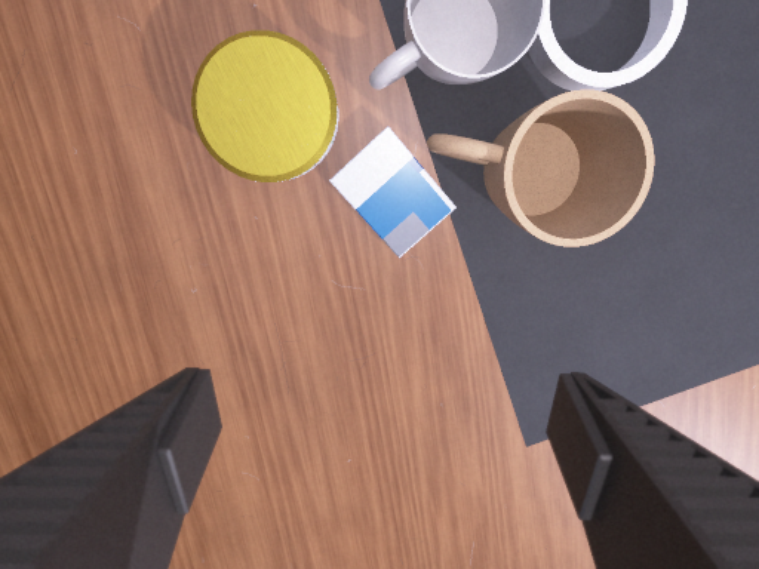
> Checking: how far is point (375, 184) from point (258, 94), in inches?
3.5 inches.
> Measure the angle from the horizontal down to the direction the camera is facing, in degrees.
76 degrees.
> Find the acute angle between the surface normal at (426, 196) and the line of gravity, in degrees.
0 degrees.
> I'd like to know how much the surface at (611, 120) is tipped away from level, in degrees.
86 degrees.
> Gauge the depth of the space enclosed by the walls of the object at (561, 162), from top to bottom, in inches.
2.6 inches.
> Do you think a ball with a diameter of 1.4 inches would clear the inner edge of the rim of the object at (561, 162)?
Yes.
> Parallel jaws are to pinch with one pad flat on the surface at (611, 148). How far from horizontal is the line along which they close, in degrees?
6 degrees.
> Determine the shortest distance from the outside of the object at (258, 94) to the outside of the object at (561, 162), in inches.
2.2 inches.
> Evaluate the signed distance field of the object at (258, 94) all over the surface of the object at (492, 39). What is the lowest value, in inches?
0.8 inches.
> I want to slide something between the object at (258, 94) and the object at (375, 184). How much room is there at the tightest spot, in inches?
0.5 inches.
